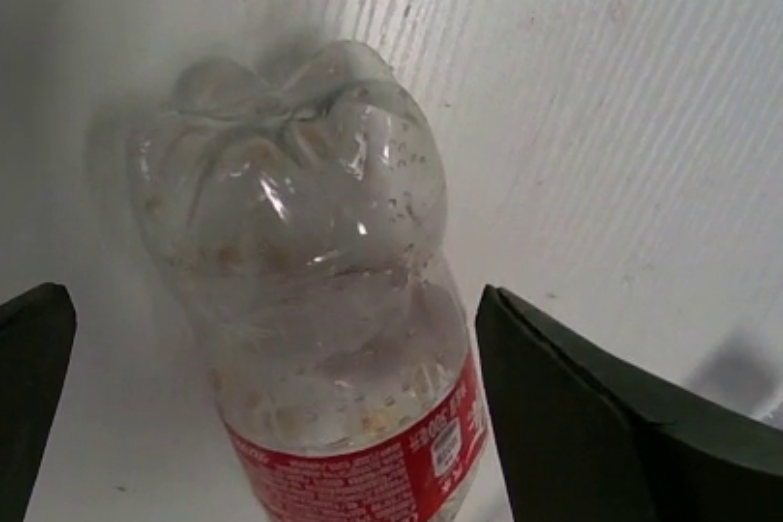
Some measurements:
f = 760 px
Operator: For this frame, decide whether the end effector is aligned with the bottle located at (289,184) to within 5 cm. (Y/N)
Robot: Y
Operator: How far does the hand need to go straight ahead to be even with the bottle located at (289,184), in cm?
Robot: Approx. 0.5 cm.
